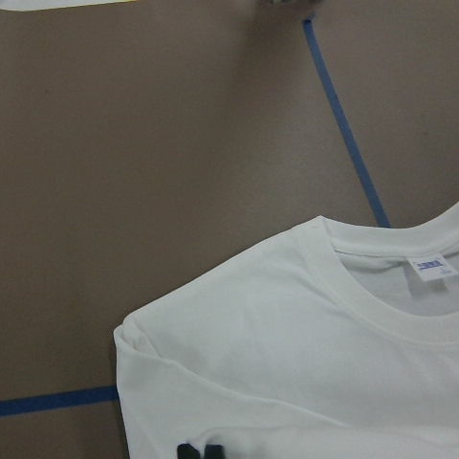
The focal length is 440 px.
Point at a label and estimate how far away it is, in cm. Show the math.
Position in the image: (433, 267)
Opposite edges: (431, 255), (435, 280)
Size in pixels = √((435 − 431)² + (280 − 255)²) = 25 px
True size ≈ 2.1 cm
Distance from the camera = focal length × true size ÷ size in pixels = 440 × 2.1 ÷ 25 = 37.0 cm
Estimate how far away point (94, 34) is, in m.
0.468
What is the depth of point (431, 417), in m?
0.302
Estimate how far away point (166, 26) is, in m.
0.474
